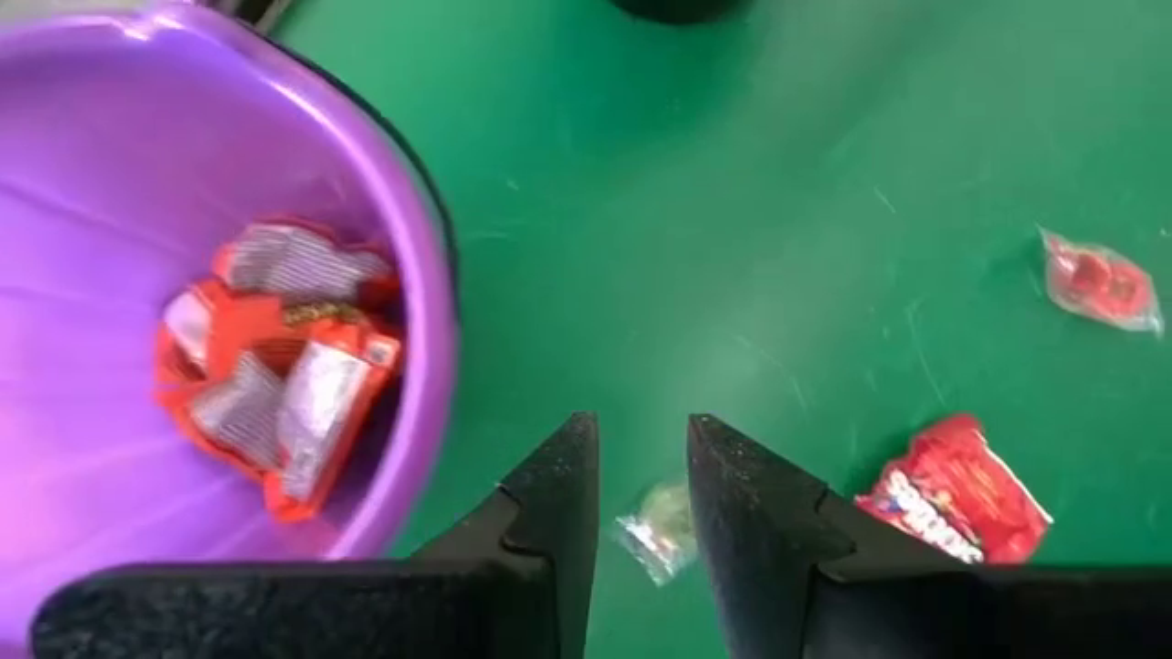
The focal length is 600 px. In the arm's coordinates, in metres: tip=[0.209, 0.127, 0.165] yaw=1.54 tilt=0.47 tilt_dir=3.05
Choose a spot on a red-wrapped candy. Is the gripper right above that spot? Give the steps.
Red-wrapped candy: at (949, 495)
Where the gripper would land: (604, 421)
Offset right in the image ≈ 0.160 m
Offset up in the image ≈ -0.035 m
Image right, in the arm's axes = (cos(yaw), sin(yaw)) = (cos(1.54), sin(1.54)) = (0.031, 1.000)
Image up, in the arm's axes = (-sin(yaw), cos(yaw)) = (-1.000, 0.031)
Move = offset right * image right + offset up * image up = 0.160 * (0.031, 1.000) + (-0.035) * (-1.000, 0.031) = (0.040, 0.159) m
Target = tip + move = (0.209, 0.127) + (0.040, 0.159) = (0.249, 0.286) m
Distance to move = sqrt(0.040^2 + 0.159^2) = 0.164 m
Lined up (within 0.02 m)? 0.164 >= 0.02, so no
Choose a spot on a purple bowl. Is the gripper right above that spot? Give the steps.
Purple bowl: at (176, 134)
Where the gripper would land: (604, 421)
Offset right in the image ≈ -0.138 m
Offset up in the image ≈ 0.092 m
Image right, in the arm's axes = (cos(yaw), sin(yaw)) = (cos(1.54), sin(1.54)) = (0.031, 1.000)
Image up, in the arm's axes = (-sin(yaw), cos(yaw)) = (-1.000, 0.031)
Move = offset right * image right + offset up * image up = -0.138 * (0.031, 1.000) + 0.092 * (-1.000, 0.031) = (-0.096, -0.135) m
Target = tip + move = (0.209, 0.127) + (-0.096, -0.135) = (0.113, -0.008) m
Distance to move = sqrt((-0.096)^2 + (-0.135)^2) = 0.166 m
Lined up (within 0.02 m)? 0.166 >= 0.02, so no
